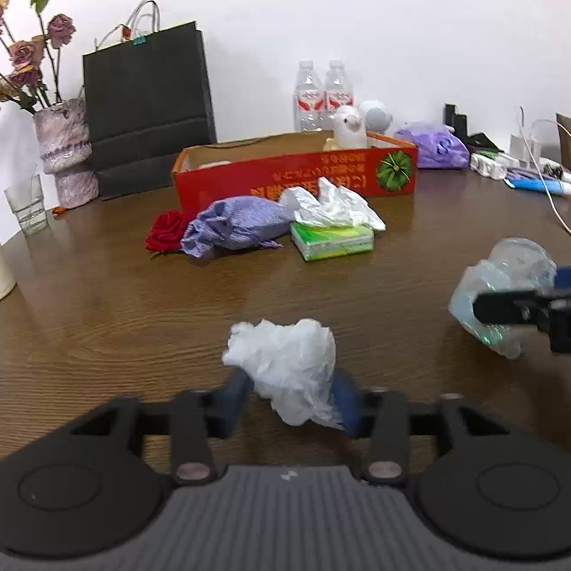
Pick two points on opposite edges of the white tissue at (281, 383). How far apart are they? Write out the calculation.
Real span ≈ 4.3 cm
Edge pixels: (281, 325), (282, 419)
Span in the image = sqrt((282 - 281)^2 + (419 - 325)^2) = 94 px
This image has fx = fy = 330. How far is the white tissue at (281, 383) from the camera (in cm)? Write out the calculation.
Depth = focal length * real span / span in the image = 330 * 4.3 / 94 = 15.1 cm
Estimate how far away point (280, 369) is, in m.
0.139
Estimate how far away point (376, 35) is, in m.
0.550
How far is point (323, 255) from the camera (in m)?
0.282
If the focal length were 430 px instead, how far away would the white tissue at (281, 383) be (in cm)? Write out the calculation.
Depth = focal length * real span / span in the image = 430 * 4.3 / 94 = 19.7 cm
